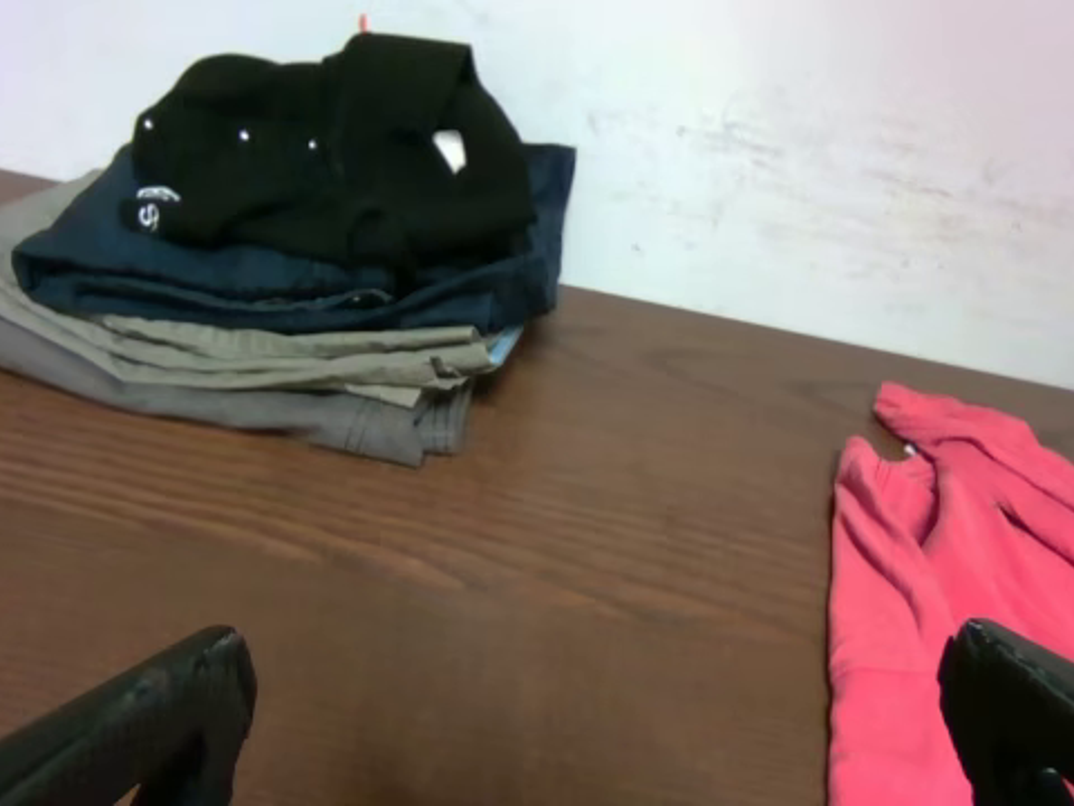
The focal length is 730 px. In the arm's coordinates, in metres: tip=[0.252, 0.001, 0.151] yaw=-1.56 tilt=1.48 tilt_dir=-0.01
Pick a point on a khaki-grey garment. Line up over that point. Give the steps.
Khaki-grey garment: at (363, 426)
Where the gripper would land: below the picture
Offset right in the picture ≈ -0.089 m
Offset up in the picture ≈ 0.243 m
Picture right, in the arm's axes = (cos(yaw), sin(yaw)) = (cos(-1.56), sin(-1.56)) = (0.011, -1.000)
Picture up, in the arm's axes = (-sin(yaw), cos(yaw)) = (1.000, 0.011)
Move = offset right × picture right + offset up × picture up = -0.089 × (0.011, -1.000) + 0.243 × (1.000, 0.011) = (0.242, 0.092) m
Goal = tip + move = (0.252, 0.001) + (0.242, 0.092) = (0.494, 0.093) m
Distance to move = √(0.242² + 0.092²) = 0.259 m
Already lined up (within 0.02 m)? 0.259 ≥ 0.02, so no
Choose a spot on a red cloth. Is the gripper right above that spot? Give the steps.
Red cloth: at (981, 533)
Where the gripper would land: below the picture
Offset right in the picture ≈ 0.252 m
Offset up in the picture ≈ 0.245 m
Picture right, in the arm's axes = (cos(yaw), sin(yaw)) = (cos(-1.56), sin(-1.56)) = (0.011, -1.000)
Picture up, in the arm's axes = (-sin(yaw), cos(yaw)) = (1.000, 0.011)
Move = offset right × picture right + offset up × picture up = 0.252 × (0.011, -1.000) + 0.245 × (1.000, 0.011) = (0.248, -0.249) m
Goal = tip + move = (0.252, 0.001) + (0.248, -0.249) = (0.500, -0.248) m
Distance to move = √(0.248² + (-0.249)²) = 0.351 m
Lined up (within 0.02 m)? 0.351 ≥ 0.02, so no
